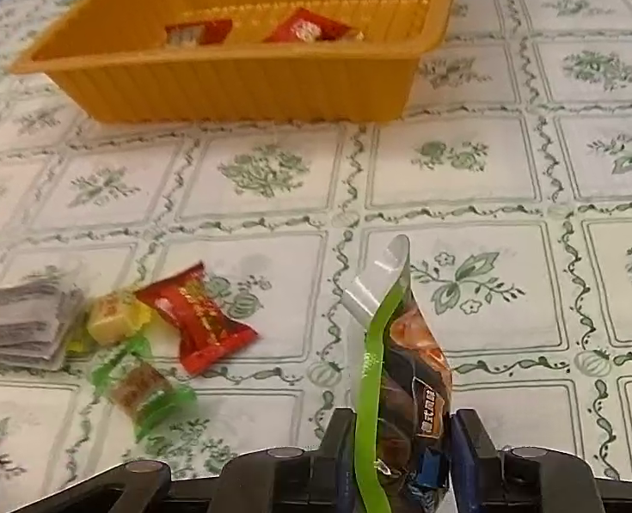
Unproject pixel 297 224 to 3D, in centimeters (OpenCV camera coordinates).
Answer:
(-0.9, -1.5, 30.8)

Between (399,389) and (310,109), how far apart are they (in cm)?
25.5

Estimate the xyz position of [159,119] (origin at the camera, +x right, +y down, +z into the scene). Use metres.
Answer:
(-0.101, -0.087, 0.399)

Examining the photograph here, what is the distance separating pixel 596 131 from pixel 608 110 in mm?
25

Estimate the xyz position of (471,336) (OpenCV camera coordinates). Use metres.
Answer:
(0.060, 0.031, 0.242)

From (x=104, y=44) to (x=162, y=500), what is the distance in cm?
41.8

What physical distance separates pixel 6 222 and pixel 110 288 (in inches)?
4.46

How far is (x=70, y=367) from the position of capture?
27.0 cm

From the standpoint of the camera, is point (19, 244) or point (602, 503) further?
point (19, 244)

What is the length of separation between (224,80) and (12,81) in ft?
0.89

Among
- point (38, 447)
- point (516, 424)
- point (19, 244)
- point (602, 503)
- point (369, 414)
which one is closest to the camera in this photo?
point (602, 503)

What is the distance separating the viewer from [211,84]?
354 mm

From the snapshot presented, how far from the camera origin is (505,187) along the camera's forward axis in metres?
0.30

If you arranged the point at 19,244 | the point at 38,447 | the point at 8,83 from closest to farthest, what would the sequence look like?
1. the point at 38,447
2. the point at 19,244
3. the point at 8,83

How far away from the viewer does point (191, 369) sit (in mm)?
251

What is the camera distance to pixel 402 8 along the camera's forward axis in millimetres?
449

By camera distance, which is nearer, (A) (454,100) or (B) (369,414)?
(B) (369,414)

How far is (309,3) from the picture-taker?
1.574 feet

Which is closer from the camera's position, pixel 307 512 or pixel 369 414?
pixel 307 512

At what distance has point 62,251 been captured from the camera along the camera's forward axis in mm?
332

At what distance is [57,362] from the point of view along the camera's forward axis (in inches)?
10.11

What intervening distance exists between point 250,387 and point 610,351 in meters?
0.14

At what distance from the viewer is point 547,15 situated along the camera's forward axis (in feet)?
1.36
